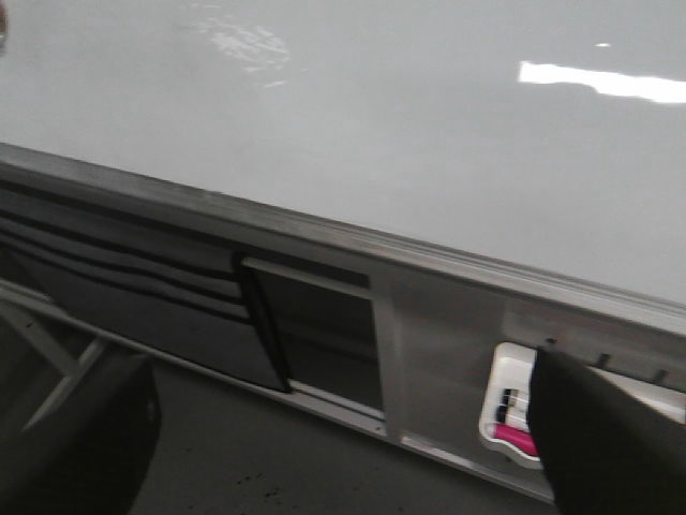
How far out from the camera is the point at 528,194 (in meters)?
0.308

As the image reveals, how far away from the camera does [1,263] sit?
2.629 ft

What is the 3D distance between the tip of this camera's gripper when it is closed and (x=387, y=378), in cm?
46.3

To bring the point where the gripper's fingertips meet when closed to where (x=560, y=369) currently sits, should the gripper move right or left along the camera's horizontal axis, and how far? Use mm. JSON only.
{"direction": "right", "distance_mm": 40}

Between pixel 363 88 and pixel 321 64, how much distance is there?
0.107 feet

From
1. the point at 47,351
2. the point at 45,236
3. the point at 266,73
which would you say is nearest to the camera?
the point at 266,73

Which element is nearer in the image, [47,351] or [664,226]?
[664,226]

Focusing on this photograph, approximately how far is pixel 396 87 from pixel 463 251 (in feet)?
0.361

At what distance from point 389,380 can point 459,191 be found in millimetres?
304

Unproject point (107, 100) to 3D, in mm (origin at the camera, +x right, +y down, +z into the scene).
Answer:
(-184, -112, 407)

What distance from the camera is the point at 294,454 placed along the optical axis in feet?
3.635

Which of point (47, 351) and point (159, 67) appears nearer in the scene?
point (159, 67)

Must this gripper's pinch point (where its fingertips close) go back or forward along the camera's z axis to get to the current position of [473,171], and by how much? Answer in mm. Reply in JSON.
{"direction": "forward", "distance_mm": 199}

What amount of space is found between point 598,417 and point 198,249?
46.7 cm

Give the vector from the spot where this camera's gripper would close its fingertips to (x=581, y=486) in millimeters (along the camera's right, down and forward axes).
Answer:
(38, 8, -30)

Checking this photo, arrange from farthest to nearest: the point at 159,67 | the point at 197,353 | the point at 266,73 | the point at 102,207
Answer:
the point at 197,353 → the point at 102,207 → the point at 159,67 → the point at 266,73

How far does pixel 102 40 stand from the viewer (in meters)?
0.393

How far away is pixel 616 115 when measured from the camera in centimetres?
28.0

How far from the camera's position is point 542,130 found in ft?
0.970

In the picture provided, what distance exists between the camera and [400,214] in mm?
343

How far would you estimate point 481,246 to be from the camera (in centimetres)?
32.8

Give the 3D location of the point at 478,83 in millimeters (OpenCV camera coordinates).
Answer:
(75, -93, 301)

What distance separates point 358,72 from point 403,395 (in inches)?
15.07

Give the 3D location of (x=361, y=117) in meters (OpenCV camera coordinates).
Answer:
(0.009, -0.082, 0.334)

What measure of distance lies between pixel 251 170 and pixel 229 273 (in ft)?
0.556

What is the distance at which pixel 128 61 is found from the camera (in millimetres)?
391

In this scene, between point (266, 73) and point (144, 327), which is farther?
point (144, 327)
